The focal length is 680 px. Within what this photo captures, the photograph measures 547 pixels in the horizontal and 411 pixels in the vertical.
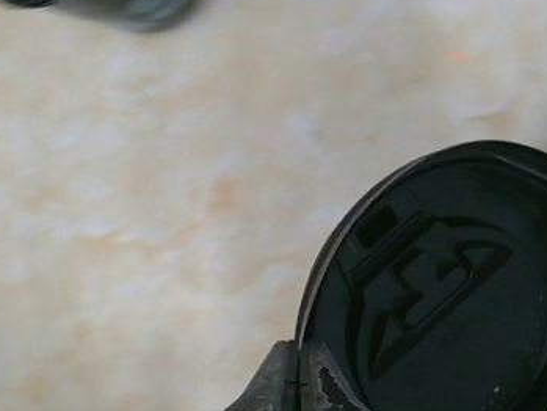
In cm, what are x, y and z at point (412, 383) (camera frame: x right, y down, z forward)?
(3.6, 4.5, 16.8)

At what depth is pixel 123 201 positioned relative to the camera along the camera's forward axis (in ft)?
1.220

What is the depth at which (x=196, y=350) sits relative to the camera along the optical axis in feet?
1.154

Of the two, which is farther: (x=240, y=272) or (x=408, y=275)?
(x=240, y=272)

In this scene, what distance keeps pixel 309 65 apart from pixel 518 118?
0.102 meters

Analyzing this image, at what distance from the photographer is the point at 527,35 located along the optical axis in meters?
0.298

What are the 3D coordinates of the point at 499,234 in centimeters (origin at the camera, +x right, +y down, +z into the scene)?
(5.7, 0.7, 16.6)

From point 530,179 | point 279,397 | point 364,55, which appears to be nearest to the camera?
point 279,397

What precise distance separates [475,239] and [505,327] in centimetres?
2.5

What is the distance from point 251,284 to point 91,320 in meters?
0.098

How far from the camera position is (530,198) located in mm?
163

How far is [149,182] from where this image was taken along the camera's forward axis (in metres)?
0.366

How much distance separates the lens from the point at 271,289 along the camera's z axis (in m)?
0.338

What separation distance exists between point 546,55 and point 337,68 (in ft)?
0.313

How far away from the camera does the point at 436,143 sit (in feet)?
1.020

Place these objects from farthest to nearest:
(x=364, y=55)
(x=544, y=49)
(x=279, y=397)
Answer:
1. (x=364, y=55)
2. (x=544, y=49)
3. (x=279, y=397)

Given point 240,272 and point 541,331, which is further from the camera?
point 240,272

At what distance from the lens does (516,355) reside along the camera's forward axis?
0.172 meters

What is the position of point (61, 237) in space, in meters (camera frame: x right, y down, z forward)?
(-0.117, 0.019, 0.386)

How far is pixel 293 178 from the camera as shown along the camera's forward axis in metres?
0.336

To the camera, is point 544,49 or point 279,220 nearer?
point 544,49

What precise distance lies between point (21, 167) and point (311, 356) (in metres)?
0.314

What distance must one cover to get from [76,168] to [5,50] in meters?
0.084
